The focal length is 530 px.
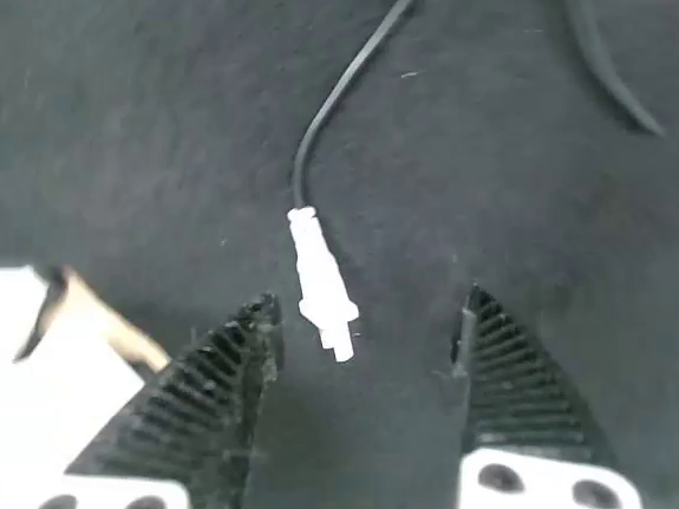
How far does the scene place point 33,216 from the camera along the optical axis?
16.8 centimetres

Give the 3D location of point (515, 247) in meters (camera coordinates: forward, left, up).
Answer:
(0.191, -0.062, 0.003)

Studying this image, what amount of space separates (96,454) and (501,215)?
14.5 centimetres

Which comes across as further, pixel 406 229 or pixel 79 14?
pixel 406 229

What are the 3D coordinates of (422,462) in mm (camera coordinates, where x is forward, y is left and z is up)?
(230, -35, -87)

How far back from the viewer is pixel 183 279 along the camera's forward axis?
0.182 metres

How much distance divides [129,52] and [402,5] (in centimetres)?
7.9

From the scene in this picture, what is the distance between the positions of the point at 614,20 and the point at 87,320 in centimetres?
19.4

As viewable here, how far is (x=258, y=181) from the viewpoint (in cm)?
17.1

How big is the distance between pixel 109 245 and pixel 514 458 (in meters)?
0.142

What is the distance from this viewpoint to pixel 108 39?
0.148 meters

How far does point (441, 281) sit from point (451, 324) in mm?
19

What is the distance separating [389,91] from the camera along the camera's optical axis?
0.535 feet

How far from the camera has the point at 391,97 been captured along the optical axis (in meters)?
0.164

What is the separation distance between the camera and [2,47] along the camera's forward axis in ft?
0.480

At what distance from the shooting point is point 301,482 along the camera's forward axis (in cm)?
22.7

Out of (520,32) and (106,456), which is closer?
(106,456)

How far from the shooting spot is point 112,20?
0.146 metres

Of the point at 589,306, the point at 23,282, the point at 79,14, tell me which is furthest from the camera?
the point at 589,306

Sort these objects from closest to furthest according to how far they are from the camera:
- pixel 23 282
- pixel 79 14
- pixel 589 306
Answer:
1. pixel 79 14
2. pixel 23 282
3. pixel 589 306

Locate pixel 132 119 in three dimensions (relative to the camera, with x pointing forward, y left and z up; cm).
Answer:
(15.8, 6.2, 4.0)

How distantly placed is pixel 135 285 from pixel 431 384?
117mm

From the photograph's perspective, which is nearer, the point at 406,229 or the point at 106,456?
the point at 106,456
